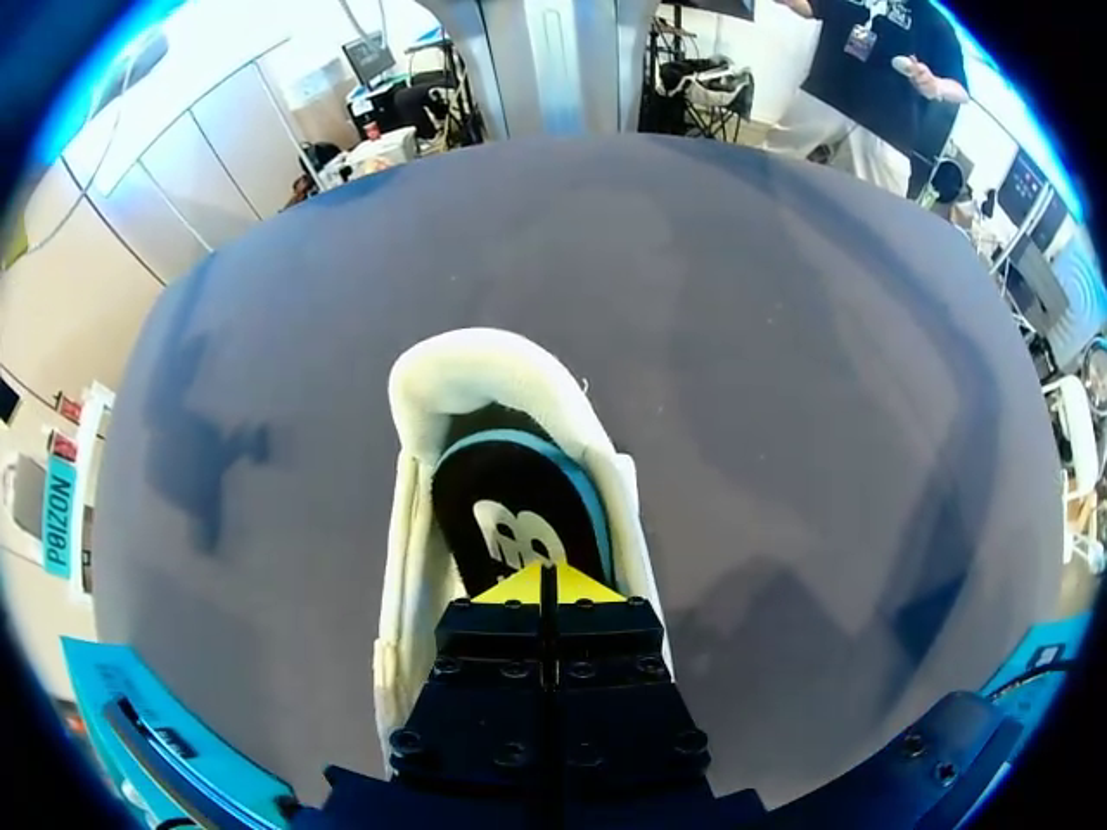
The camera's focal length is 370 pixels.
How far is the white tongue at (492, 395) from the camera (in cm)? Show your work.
Actual span ≈ 4.4 cm
Edges: (389, 398), (583, 393)
Span in the image = √((583 - 389)² + (398 - 393)²) = 194 px
Depth = focal length × actual span / span in the image = 370 × 4.4 / 194 = 8.4 cm
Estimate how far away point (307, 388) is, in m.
0.226
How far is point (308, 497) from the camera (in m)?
0.194
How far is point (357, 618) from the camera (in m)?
0.164
